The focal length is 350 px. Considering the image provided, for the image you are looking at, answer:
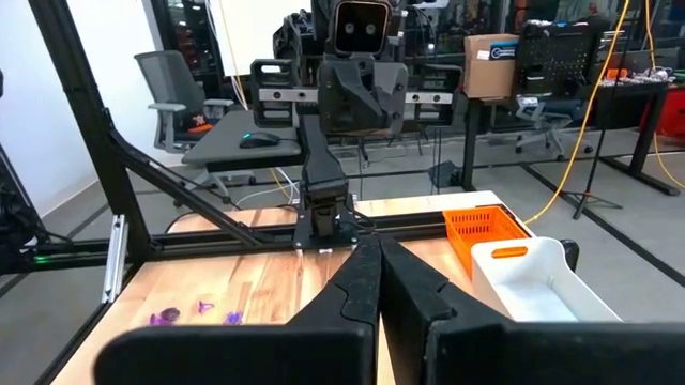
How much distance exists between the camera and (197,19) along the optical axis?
10.361 ft

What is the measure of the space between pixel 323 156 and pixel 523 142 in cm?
324.1

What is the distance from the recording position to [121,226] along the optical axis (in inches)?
24.45

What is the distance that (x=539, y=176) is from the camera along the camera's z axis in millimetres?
2887

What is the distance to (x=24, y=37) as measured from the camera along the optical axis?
2.270m

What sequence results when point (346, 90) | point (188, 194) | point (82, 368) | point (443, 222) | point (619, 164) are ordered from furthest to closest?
point (619, 164)
point (443, 222)
point (188, 194)
point (82, 368)
point (346, 90)

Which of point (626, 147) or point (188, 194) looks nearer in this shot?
point (188, 194)

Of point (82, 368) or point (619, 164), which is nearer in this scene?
point (82, 368)

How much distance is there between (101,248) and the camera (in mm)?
695

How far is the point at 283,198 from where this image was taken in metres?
2.755

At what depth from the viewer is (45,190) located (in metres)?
2.566

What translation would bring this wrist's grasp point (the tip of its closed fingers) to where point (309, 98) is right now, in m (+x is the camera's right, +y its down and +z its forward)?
(-0.045, -0.100, 0.193)

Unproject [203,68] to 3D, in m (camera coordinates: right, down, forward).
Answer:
(-1.381, -1.171, 3.273)

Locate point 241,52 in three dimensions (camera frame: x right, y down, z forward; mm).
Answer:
(-892, -1153, 2853)

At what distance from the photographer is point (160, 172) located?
609mm

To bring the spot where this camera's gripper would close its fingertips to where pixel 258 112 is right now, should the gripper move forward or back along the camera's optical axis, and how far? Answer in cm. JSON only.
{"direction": "forward", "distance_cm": 19.0}

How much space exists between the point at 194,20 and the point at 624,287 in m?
3.762

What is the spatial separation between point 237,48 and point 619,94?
2783 mm

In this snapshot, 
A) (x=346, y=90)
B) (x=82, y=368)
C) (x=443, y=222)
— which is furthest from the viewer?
(x=443, y=222)

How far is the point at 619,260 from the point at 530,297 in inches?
71.63

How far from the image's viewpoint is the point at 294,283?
1.947 feet

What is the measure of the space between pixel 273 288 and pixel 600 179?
3.107 meters

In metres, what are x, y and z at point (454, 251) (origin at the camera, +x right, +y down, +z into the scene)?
(0.196, 0.112, 0.645)

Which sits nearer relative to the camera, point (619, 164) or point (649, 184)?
point (649, 184)

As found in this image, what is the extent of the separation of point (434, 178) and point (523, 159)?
0.996m

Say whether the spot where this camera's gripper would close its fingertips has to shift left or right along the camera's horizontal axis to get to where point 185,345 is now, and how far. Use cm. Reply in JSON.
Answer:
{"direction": "left", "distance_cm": 2.7}

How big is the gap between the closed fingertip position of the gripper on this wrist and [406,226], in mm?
617
